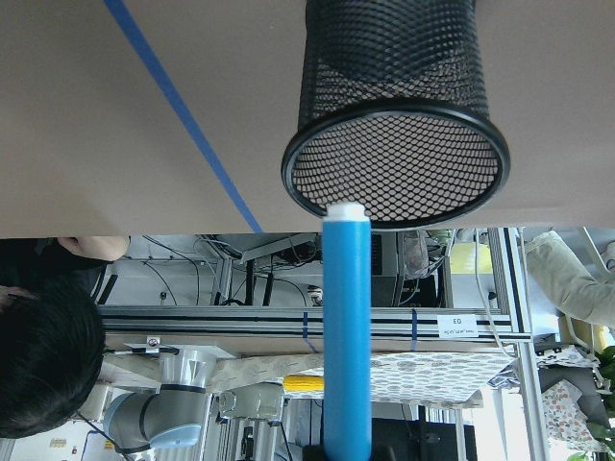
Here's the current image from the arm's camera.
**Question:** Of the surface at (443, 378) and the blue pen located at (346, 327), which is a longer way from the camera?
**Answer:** The surface at (443, 378), by depth.

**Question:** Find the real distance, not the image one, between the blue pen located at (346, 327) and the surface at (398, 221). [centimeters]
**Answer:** 10.3 centimeters or so.

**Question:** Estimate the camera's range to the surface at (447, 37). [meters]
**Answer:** Estimated at 0.167 meters.

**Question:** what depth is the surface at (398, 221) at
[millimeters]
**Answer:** It's 211 millimeters away.

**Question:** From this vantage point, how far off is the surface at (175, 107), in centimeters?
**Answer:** Estimated at 29.1 centimeters.

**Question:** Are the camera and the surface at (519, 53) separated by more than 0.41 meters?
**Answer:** Nope.

